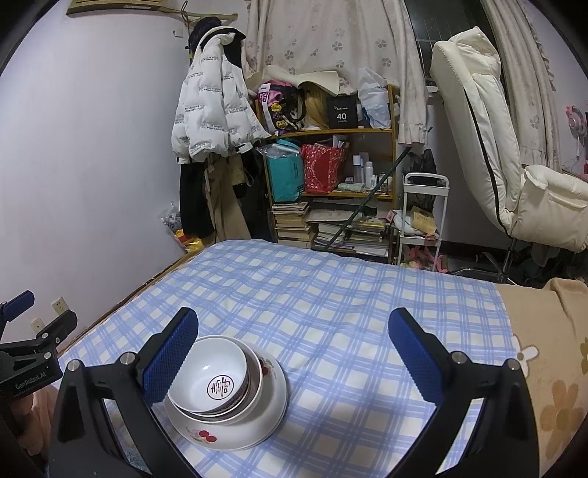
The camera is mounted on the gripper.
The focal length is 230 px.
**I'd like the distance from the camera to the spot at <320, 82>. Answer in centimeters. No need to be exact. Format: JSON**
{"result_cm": 97}

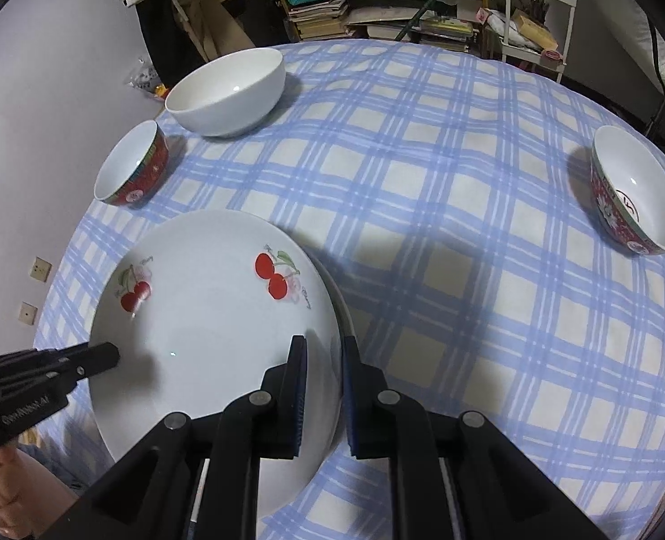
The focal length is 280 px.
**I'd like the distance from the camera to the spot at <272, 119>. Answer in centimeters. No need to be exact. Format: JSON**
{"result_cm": 26}

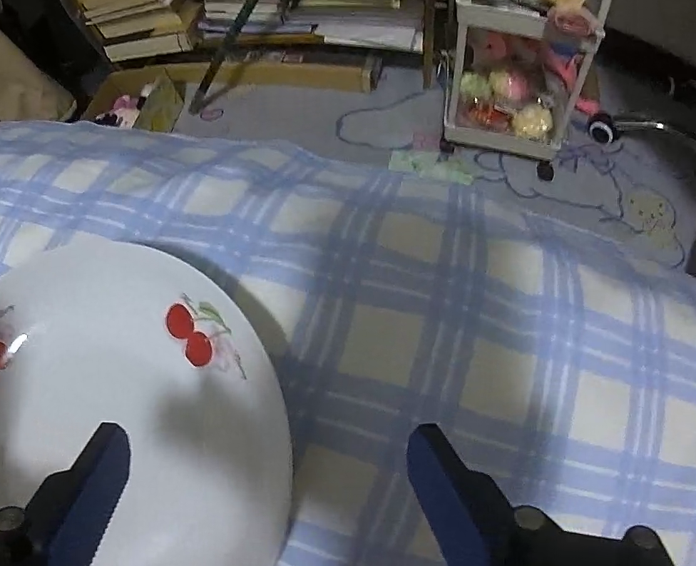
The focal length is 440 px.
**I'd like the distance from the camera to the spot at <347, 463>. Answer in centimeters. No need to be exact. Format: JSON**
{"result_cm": 15}

